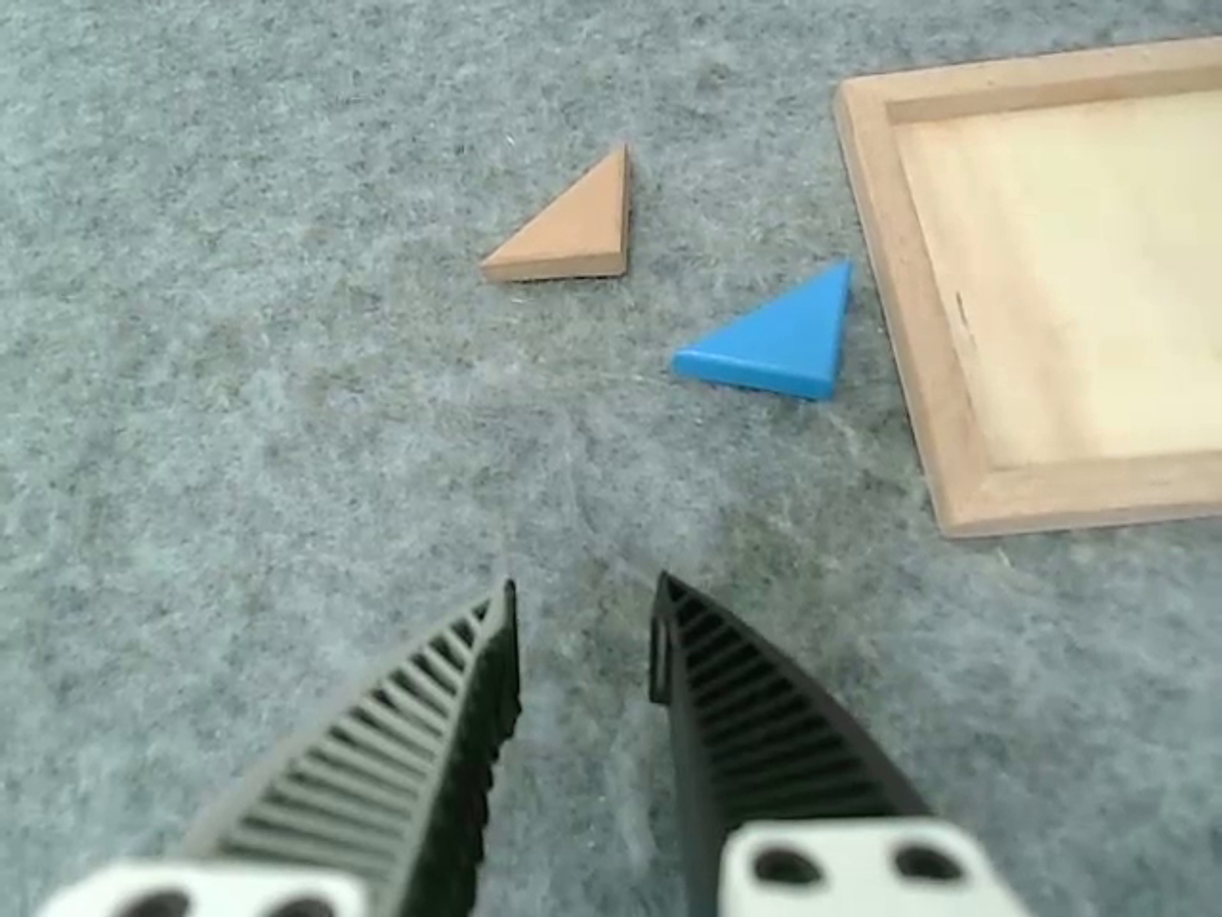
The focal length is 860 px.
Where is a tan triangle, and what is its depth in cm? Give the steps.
Pixel: (579, 234)
Edge pixels: (550, 205), (608, 276)
Size in the image = √((608 - 550)² + (276 - 205)²) = 92 px
Actual size ≈ 2.3 cm
Distance = focal length · actual size / size in the image = 860 · 2.3 / 92 = 21.5 cm
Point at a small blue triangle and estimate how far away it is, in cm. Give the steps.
Pixel: (783, 348)
Edge pixels: (757, 309), (805, 396)
Size in the image = √((805 - 757)² + (396 - 309)²) = 99 px
Actual size ≈ 2.2 cm
Distance = focal length · actual size / size in the image = 860 · 2.2 / 99 = 19.1 cm
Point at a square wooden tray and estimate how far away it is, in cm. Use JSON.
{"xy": [1037, 195], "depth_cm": 20.6}
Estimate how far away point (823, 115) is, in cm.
22.7
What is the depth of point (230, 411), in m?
0.20
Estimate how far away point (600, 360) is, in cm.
20.0
